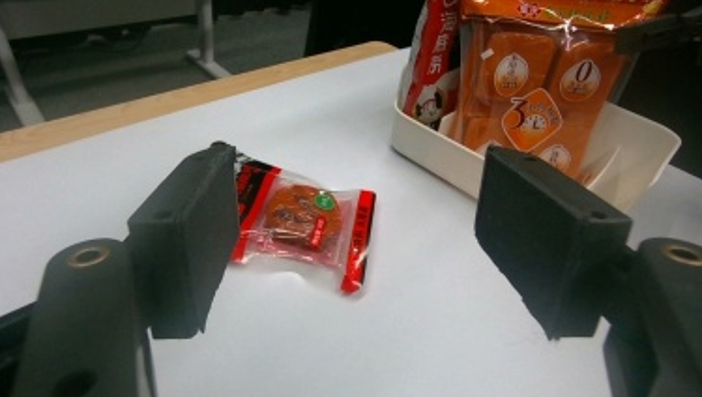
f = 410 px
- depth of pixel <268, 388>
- Approximately 0.235 m
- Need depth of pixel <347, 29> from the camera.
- Approximately 1.514 m
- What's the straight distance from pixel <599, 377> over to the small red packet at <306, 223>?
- Approximately 0.229 m
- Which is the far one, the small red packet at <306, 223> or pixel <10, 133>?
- Pixel <10, 133>
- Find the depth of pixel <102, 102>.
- Approximately 1.546 m
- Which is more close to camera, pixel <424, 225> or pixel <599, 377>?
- Pixel <599, 377>
